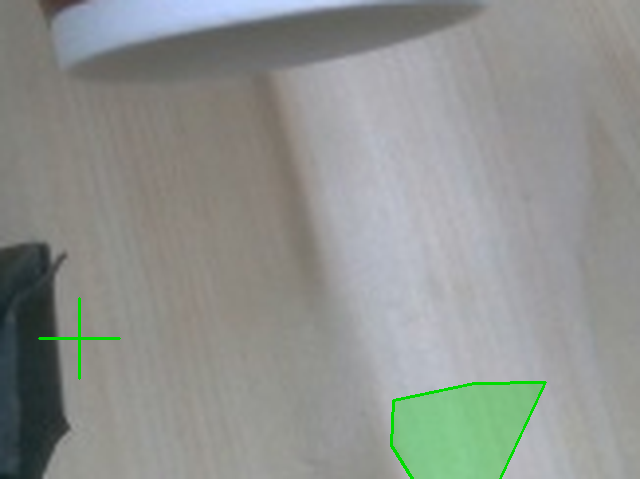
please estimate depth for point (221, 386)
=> Depth: 17.6cm.
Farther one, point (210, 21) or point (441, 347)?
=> point (441, 347)
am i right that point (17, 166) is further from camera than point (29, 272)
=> Yes.
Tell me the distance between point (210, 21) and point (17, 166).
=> About 10.7cm apart.
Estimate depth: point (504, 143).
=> Maybe 20.3cm.
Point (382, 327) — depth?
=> The depth is 18.5cm.
